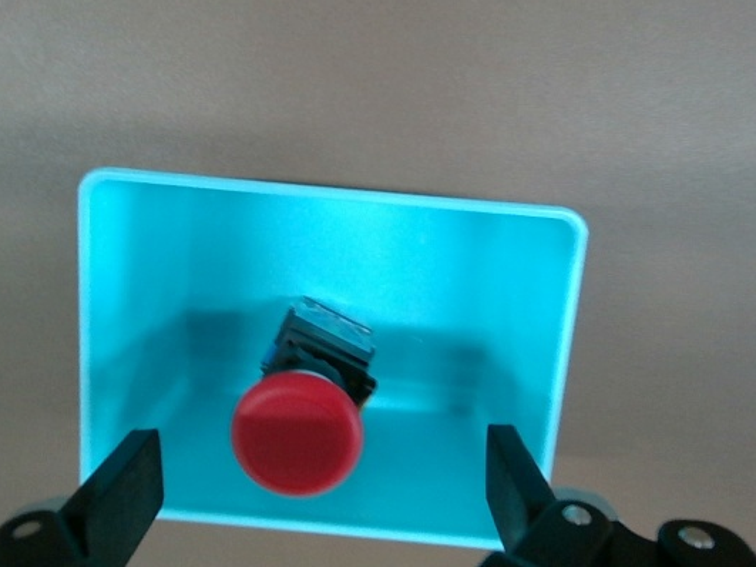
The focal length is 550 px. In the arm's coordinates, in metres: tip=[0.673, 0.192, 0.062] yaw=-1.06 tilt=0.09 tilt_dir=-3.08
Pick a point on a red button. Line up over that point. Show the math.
Red button: at (295, 428)
Spot straight below the gripper: (327, 440)
Gap right in the image ≈ -0.007 m
Gap up in the image ≈ 0.008 m
Image right, in the arm's axes = (cos(yaw), sin(yaw)) = (cos(-1.06), sin(-1.06)) = (0.489, -0.872)
Image up, in the arm's axes = (-sin(yaw), cos(yaw)) = (0.872, 0.489)
Move = gap right × image right + gap up × image up = -0.007 × (0.489, -0.872) + 0.008 × (0.872, 0.489) = (0.004, 0.010) m
Goal = tip + move = (0.673, 0.192) + (0.004, 0.010) = (0.677, 0.202) m
Length of the move = √(0.004² + 0.010²) = 0.011 m
Already lined up (within 0.02 m)? 0.011 < 0.02, so yes
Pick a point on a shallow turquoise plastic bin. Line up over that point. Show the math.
Shallow turquoise plastic bin: at (194, 264)
Spot straight below the gripper: (327, 440)
Gap right in the image ≈ -0.060 m
Gap up in the image ≈ 0.037 m
Image right, in the arm's axes = (cos(yaw), sin(yaw)) = (cos(-1.06), sin(-1.06)) = (0.489, -0.872)
Image up, in the arm's axes = (-sin(yaw), cos(yaw)) = (0.872, 0.489)
Move = gap right × image right + gap up × image up = -0.060 × (0.489, -0.872) + 0.037 × (0.872, 0.489) = (0.003, 0.070) m
Goal = tip + move = (0.673, 0.192) + (0.003, 0.070) = (0.676, 0.262) m
Length of the move = √(0.003² + 0.070²) = 0.070 m
Already lined up (within 0.02 m)? 0.070 ≥ 0.02, so no
